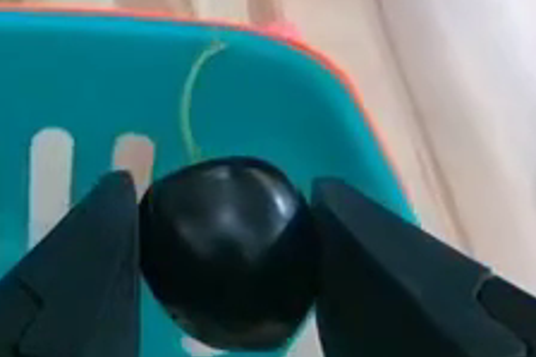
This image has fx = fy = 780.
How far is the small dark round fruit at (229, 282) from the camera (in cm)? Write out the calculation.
True size ~ 2.5 cm
Edges: (229, 156), (229, 351)
Apparent size = 351 - 156 = 195 px
Distance = focal length * true size / apparent size = 780 * 2.5 / 195 = 10.0 cm
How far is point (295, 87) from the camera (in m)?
0.221
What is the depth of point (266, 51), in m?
0.228
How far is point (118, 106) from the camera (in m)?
0.246
